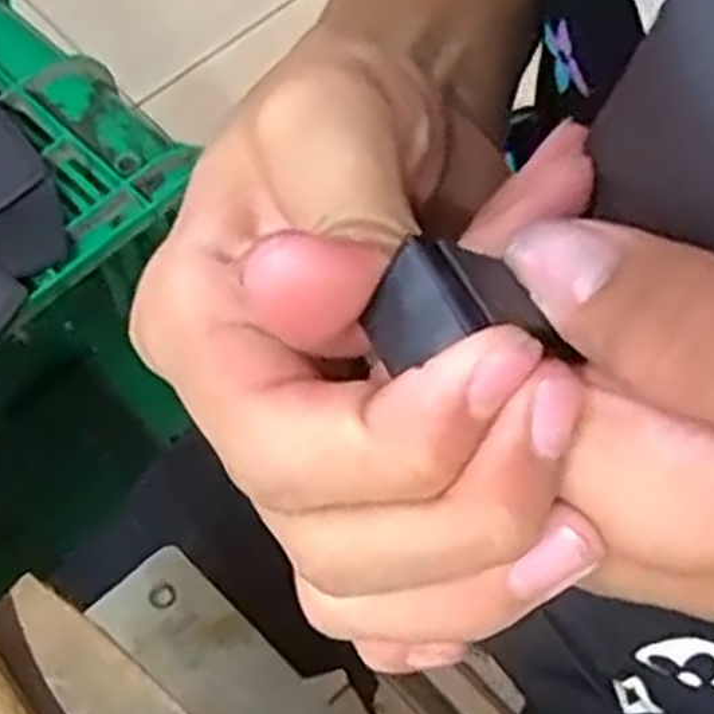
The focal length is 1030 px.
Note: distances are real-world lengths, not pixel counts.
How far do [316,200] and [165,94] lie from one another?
135.7 cm

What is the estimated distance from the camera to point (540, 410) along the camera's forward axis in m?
0.14

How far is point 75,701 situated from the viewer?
28.5 cm

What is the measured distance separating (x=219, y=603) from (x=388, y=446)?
0.34 metres

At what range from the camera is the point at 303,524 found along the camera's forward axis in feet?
0.49

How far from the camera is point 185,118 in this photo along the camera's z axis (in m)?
1.43

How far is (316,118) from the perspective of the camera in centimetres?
17.1

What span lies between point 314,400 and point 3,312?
1.691ft

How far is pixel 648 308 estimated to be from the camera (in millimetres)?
139

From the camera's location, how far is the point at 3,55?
0.75 m

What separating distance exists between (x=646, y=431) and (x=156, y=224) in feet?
1.83

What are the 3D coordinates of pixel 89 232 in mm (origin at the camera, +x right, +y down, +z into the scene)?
(-174, -79, 658)

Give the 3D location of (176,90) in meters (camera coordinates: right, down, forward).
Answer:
(-0.257, -0.372, 1.453)

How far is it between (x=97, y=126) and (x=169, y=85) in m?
0.79

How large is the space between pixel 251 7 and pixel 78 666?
4.610ft

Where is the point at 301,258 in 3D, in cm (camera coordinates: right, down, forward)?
(-0.8, -1.4, 14.4)

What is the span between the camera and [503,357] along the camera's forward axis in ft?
0.45

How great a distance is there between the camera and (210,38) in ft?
5.00
